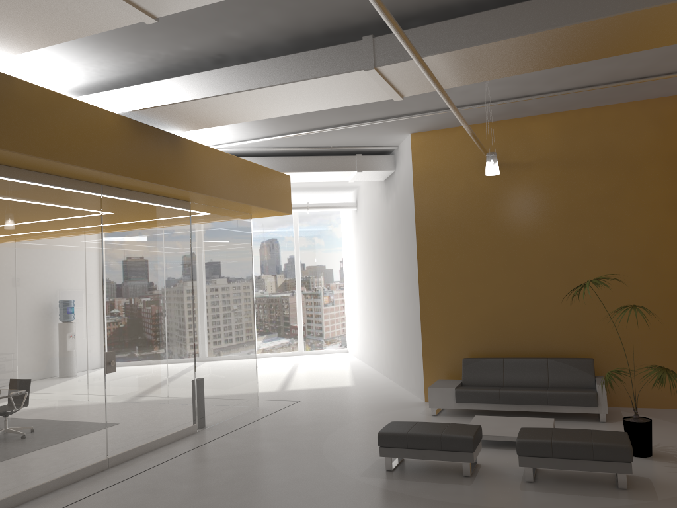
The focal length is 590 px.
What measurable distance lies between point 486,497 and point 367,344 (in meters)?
9.25

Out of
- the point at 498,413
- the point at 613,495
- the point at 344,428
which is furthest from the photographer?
the point at 498,413

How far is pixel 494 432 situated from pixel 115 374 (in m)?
4.52

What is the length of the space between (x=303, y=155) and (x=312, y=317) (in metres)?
7.39

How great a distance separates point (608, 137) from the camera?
8806 mm

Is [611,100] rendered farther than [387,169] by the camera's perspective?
No

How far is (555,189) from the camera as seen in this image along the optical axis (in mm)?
9058

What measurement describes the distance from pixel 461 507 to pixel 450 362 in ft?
15.0

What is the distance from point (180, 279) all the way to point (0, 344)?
9.33ft

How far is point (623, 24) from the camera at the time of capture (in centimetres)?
500

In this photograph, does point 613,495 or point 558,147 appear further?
point 558,147

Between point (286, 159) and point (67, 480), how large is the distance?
6.48 meters

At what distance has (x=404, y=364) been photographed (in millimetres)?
10968

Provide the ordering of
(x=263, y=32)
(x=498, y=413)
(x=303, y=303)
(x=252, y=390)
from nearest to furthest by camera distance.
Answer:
(x=263, y=32) → (x=498, y=413) → (x=252, y=390) → (x=303, y=303)

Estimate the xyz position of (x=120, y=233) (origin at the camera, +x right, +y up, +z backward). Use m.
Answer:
(-2.66, 0.25, -7.15)

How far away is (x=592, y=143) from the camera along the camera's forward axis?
8885 millimetres

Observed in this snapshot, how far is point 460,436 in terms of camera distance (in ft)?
19.2

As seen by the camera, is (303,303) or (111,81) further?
(303,303)

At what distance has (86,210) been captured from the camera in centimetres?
667

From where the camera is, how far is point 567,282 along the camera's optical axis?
894 cm

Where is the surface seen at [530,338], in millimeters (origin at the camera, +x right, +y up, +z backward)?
(2986, -1310, -9114)

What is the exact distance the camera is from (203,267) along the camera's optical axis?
870 cm

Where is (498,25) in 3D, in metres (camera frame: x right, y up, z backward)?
(1.40, 2.01, -5.16)
